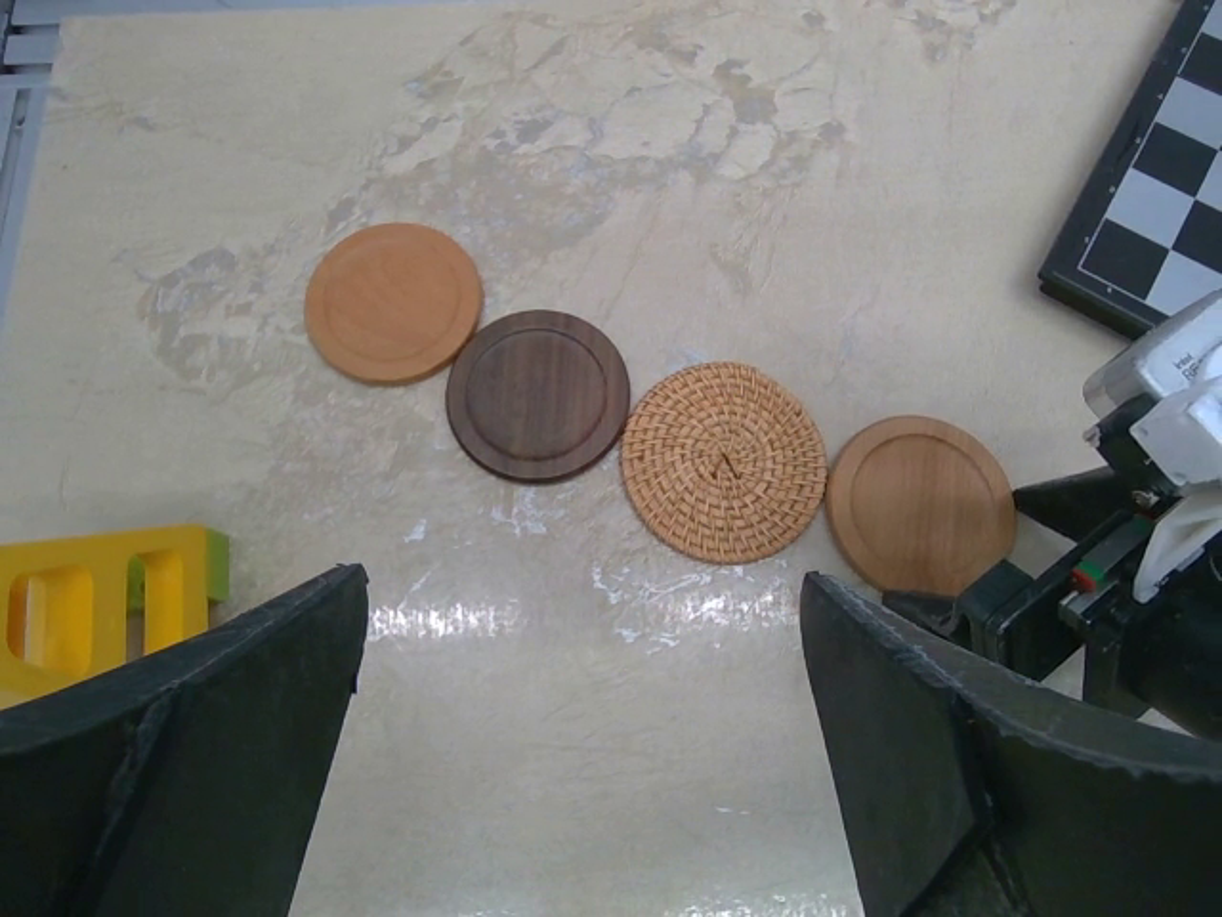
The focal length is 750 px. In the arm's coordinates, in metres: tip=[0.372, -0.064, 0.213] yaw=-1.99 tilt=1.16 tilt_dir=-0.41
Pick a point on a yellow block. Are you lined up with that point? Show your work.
Yellow block: at (65, 583)
Where the gripper would land, going straight down: (606, 656)
Offset right in the picture: about -0.178 m
Offset up in the picture: about 0.016 m
Picture right, in the arm's axes = (cos(yaw), sin(yaw)) = (cos(-1.99), sin(-1.99)) = (-0.407, -0.913)
Picture up, in the arm's axes = (-sin(yaw), cos(yaw)) = (0.913, -0.407)
Move = offset right * picture right + offset up * picture up = -0.178 * (-0.407, -0.913) + 0.016 * (0.913, -0.407) = (0.087, 0.156) m
New position = tip + move = (0.372, -0.064) + (0.087, 0.156) = (0.459, 0.092) m
Length of the move = sqrt(0.087^2 + 0.156^2) = 0.179 m
Lined up (within 0.02 m)? 0.179 >= 0.02, so no
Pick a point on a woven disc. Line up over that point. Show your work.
Woven disc: at (722, 459)
Where the gripper would land, going straight down: (606, 656)
Offset right in the picture: about 0.055 m
Offset up in the picture: about 0.090 m
Picture right, in the arm's axes = (cos(yaw), sin(yaw)) = (cos(-1.99), sin(-1.99)) = (-0.407, -0.913)
Picture up, in the arm's axes = (-sin(yaw), cos(yaw)) = (0.913, -0.407)
Move = offset right * picture right + offset up * picture up = 0.055 * (-0.407, -0.913) + 0.090 * (0.913, -0.407) = (0.060, -0.087) m
New position = tip + move = (0.372, -0.064) + (0.060, -0.087) = (0.432, -0.151) m
Length of the move = sqrt(0.060^2 + (-0.087)^2) = 0.106 m
Lined up before the move (within 0.02 m)? 0.106 >= 0.02, so no
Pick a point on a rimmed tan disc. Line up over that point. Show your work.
Rimmed tan disc: at (392, 295)
Where the gripper would land, going straight down: (606, 656)
Offset right in the picture: about -0.109 m
Offset up in the picture: about 0.177 m
Picture right, in the arm's axes = (cos(yaw), sin(yaw)) = (cos(-1.99), sin(-1.99)) = (-0.407, -0.913)
Picture up, in the arm's axes = (-sin(yaw), cos(yaw)) = (0.913, -0.407)
Move = offset right * picture right + offset up * picture up = -0.109 * (-0.407, -0.913) + 0.177 * (0.913, -0.407) = (0.206, 0.027) m
New position = tip + move = (0.372, -0.064) + (0.206, 0.027) = (0.578, -0.037) m
Length of the move = sqrt(0.206^2 + 0.027^2) = 0.208 m
Lined up before the move (within 0.02 m)? 0.208 >= 0.02, so no
